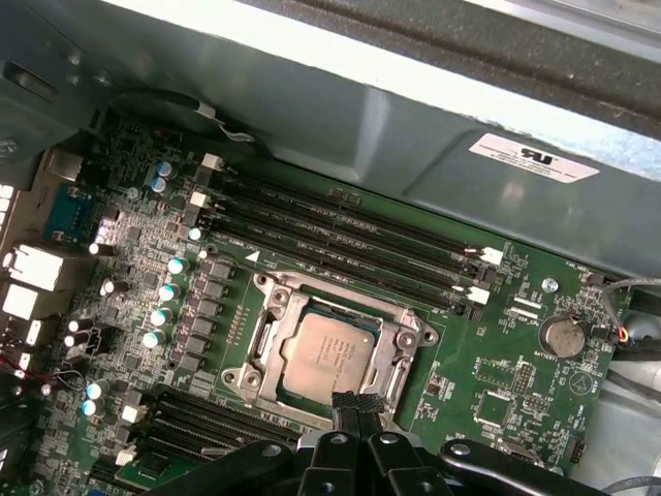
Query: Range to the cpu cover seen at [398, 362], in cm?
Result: 21.2 centimeters
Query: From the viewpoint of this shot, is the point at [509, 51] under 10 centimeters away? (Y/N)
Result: Y
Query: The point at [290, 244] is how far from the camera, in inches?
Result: 8.6 inches
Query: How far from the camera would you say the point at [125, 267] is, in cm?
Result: 22.2 centimeters
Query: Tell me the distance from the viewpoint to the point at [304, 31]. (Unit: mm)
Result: 71 millimeters
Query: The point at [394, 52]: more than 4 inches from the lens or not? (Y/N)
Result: N
